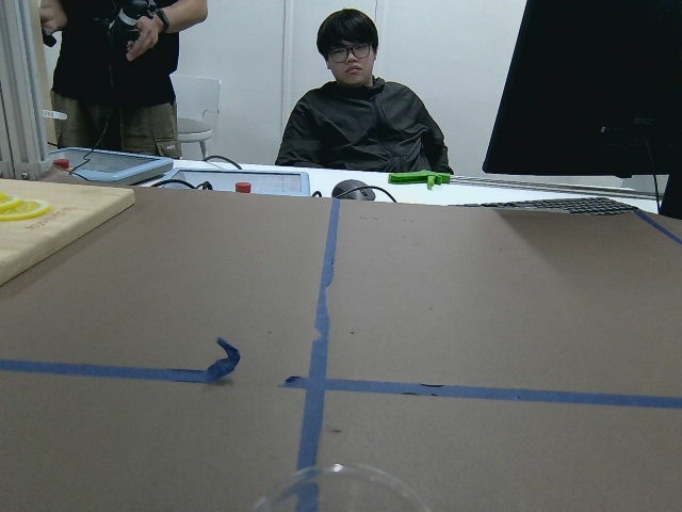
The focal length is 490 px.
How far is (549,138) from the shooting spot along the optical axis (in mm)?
695

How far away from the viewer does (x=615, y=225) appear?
618 mm

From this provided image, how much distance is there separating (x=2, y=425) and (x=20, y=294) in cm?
14.7

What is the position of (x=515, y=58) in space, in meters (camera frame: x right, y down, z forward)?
(0.222, -0.252, 0.634)

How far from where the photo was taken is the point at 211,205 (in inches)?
22.99

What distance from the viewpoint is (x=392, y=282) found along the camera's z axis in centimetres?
41.7

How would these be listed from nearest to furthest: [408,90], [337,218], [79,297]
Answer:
[79,297], [337,218], [408,90]

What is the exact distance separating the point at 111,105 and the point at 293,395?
156.4 centimetres

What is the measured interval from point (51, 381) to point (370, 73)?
5.221ft

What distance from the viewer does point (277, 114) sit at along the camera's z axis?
2.46 m

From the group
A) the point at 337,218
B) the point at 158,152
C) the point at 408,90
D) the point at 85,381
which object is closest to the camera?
the point at 85,381

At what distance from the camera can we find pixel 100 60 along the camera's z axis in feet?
4.95

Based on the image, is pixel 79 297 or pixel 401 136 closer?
pixel 79 297

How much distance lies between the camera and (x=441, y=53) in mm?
2371

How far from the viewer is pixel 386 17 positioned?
7.575 ft

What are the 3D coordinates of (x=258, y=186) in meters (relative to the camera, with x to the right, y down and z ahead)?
(-0.167, -0.136, 0.981)

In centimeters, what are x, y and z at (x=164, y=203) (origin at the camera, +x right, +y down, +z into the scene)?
(-20.9, -6.0, 57.9)

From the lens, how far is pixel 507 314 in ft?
1.23

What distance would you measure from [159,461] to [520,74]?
61.7cm

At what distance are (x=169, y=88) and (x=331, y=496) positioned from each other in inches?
66.17

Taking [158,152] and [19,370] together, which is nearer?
[19,370]

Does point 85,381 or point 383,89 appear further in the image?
point 383,89

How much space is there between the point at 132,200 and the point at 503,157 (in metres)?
0.49
